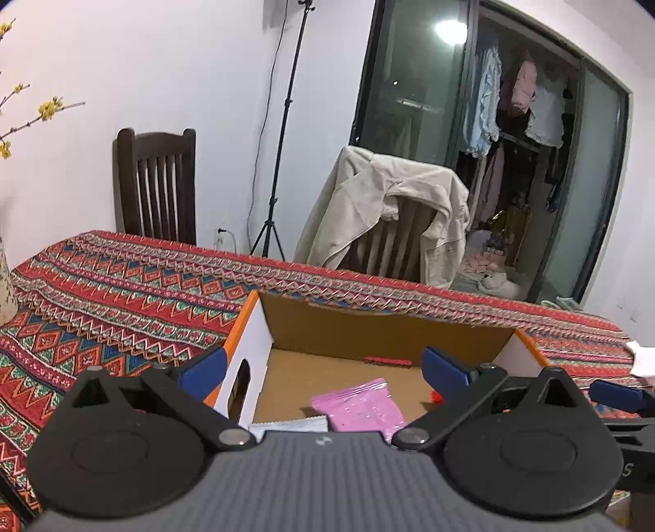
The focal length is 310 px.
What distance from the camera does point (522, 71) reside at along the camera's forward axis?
1764 millimetres

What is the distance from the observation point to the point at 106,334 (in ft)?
0.944

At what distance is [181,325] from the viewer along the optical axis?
0.344 m

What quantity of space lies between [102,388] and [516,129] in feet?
11.331

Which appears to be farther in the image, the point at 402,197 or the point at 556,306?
the point at 556,306

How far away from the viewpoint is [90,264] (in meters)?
0.416

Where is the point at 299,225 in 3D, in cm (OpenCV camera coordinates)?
(-15.2, -27.6, 179.5)

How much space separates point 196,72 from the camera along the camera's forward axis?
32.44 inches

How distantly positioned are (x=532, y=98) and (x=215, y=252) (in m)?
2.995

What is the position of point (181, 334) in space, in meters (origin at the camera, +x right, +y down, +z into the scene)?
(-0.169, 0.073, 0.328)

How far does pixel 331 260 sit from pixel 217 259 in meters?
0.582

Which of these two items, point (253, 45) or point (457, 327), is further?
point (253, 45)

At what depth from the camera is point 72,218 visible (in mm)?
482

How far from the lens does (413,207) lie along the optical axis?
106.7 cm

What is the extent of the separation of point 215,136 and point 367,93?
3.291ft

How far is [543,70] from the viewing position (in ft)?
6.035

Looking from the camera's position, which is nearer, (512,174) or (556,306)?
(556,306)
